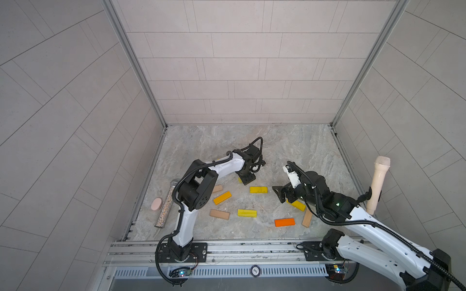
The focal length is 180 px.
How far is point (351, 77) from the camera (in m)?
1.011
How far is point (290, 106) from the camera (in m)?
1.169
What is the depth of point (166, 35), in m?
0.832
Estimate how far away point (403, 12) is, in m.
0.735
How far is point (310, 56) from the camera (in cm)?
91.7
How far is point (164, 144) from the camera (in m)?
1.122
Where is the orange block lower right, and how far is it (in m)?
(290, 221), 0.839 m
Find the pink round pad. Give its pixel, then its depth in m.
(156, 204), 0.859 m
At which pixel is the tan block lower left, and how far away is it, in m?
(220, 214), 0.841 m
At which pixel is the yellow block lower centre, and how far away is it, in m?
(245, 213), 0.847 m
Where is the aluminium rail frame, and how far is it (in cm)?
(220, 252), 75.1 cm
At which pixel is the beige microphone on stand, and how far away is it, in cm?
(382, 164), 66.1 cm
